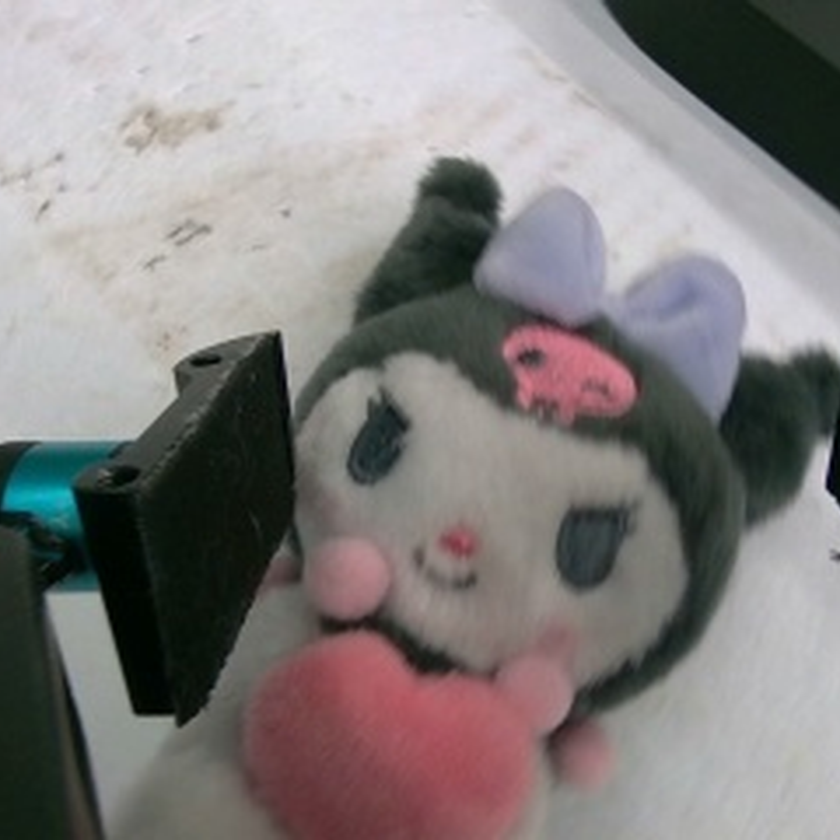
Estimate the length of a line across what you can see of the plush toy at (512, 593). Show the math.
Real size: about 5.8 cm
Edge pixels: (297, 486), (667, 671)
Size in pixels = sqrt((667 - 297)^2 + (671 - 486)^2) = 414 px
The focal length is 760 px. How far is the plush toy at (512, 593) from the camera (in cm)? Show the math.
Depth = focal length * real size / size in pixels = 760 * 5.8 / 414 = 10.6 cm
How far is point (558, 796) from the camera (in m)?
0.13
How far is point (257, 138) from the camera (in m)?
0.17
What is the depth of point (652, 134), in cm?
18.9
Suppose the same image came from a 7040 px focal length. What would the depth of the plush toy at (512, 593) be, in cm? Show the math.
Depth = focal length * real size / size in pixels = 7040 * 5.8 / 414 = 98.6 cm
